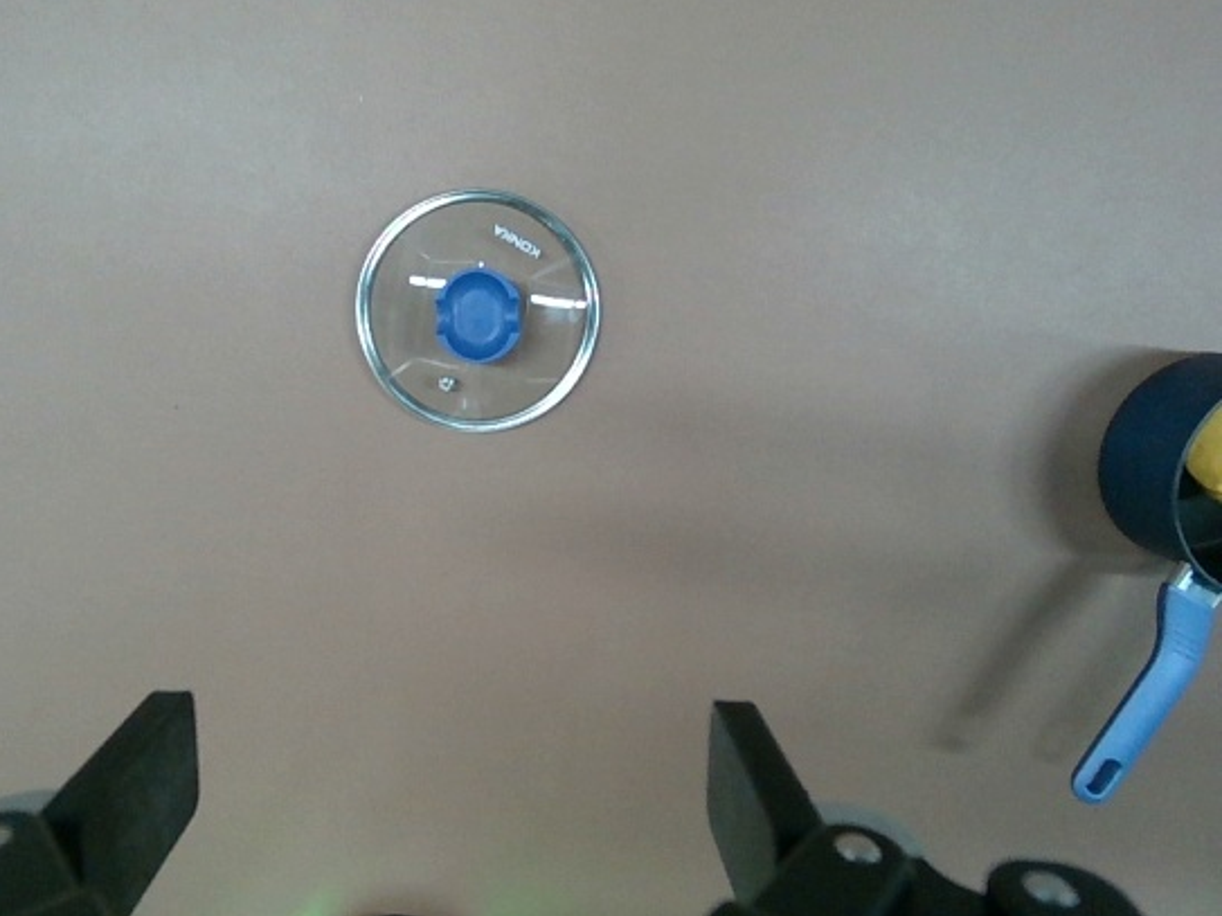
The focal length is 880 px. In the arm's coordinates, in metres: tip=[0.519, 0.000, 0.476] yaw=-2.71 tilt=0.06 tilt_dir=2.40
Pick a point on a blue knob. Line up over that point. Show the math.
Blue knob: pixel (480, 304)
Spot straight below the gripper: (480, 414)
Offset right in the picture ≈ 0.003 m
Offset up in the picture ≈ 0.080 m
Picture right, in the arm's axes = (cos(yaw), sin(yaw)) = (cos(-2.71), sin(-2.71)) = (-0.908, -0.418)
Picture up, in the arm's axes = (-sin(yaw), cos(yaw)) = (0.418, -0.908)
Move = offset right × picture right + offset up × picture up = 0.003 × (-0.908, -0.418) + 0.080 × (0.418, -0.908) = (0.031, -0.074) m
Goal = tip + move = (0.519, 0.000) + (0.031, -0.074) = (0.550, -0.074) m
Distance to move = √(0.031² + (-0.074)²) = 0.080 m
Lined up already (within 0.02 m)? 0.080 ≥ 0.02, so no
